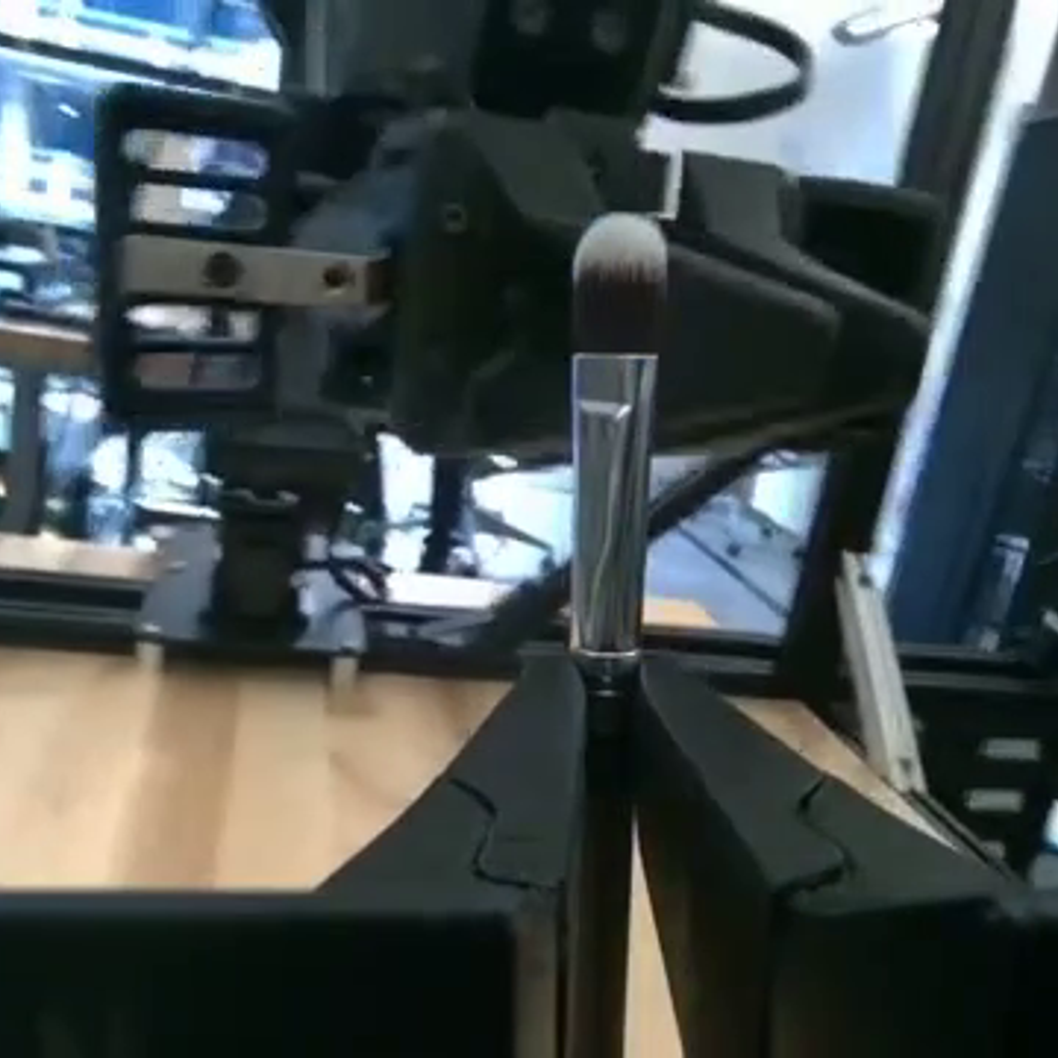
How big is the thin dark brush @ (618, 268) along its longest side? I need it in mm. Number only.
13
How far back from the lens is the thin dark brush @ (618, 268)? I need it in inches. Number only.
3.7
